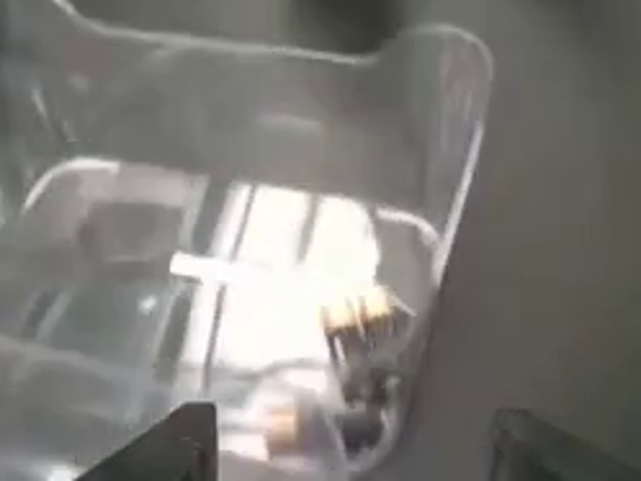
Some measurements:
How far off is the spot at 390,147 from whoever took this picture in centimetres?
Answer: 44.5cm from the camera.
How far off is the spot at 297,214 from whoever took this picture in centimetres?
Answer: 45.0cm from the camera.
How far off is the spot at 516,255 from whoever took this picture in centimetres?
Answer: 42.5cm from the camera.
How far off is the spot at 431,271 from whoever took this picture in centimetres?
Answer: 42.0cm from the camera.
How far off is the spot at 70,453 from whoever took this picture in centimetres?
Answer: 36.1cm from the camera.
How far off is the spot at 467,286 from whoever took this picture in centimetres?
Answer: 41.4cm from the camera.
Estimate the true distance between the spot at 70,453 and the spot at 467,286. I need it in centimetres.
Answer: Roughly 20.4cm in a straight line.
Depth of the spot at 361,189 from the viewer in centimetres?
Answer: I'd estimate 45.1cm.
